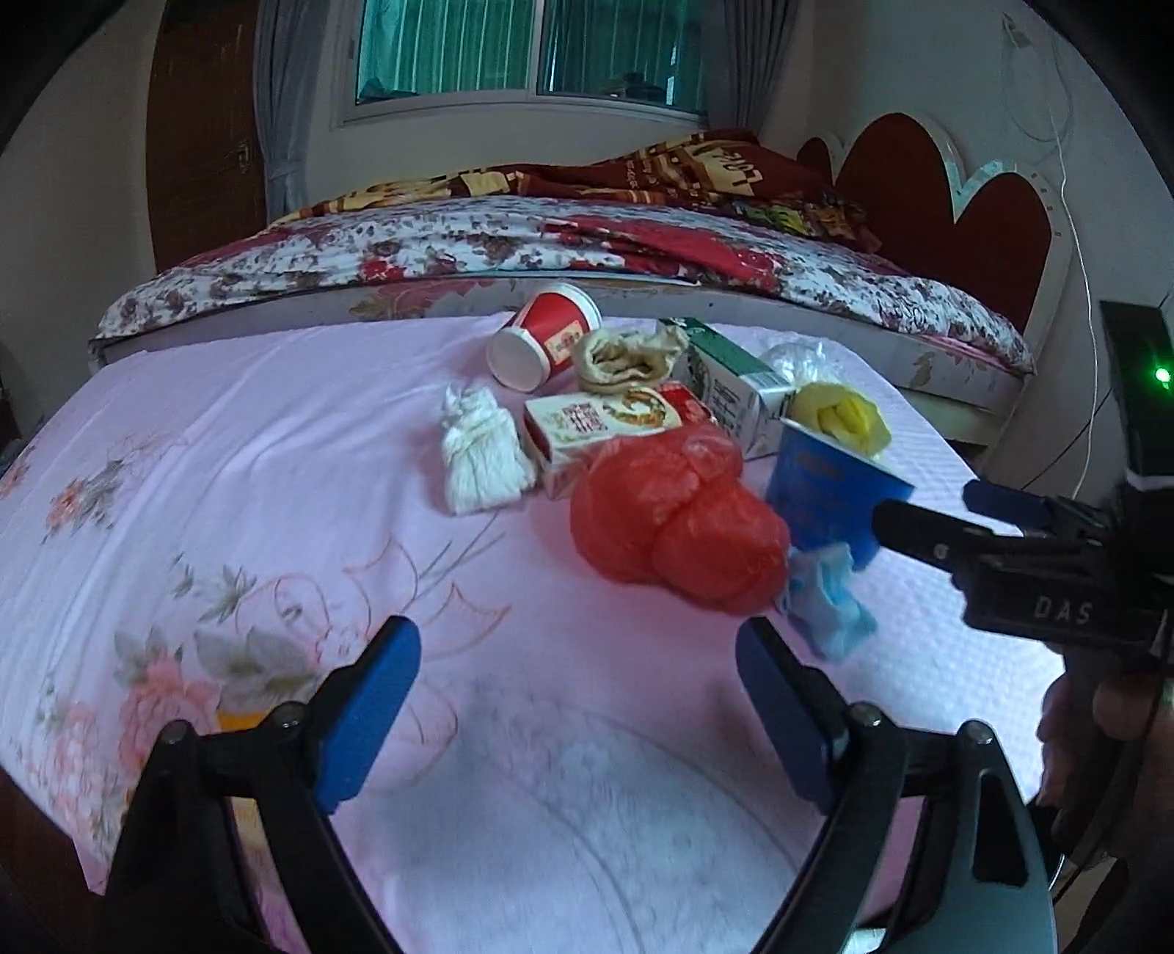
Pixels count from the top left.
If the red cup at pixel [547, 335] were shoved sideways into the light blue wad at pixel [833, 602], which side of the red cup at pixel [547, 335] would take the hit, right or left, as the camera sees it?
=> right
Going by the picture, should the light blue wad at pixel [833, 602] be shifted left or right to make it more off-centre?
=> right
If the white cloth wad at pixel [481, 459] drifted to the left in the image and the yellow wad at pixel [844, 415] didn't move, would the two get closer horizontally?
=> no
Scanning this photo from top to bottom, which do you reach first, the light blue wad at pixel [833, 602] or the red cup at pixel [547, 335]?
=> the red cup
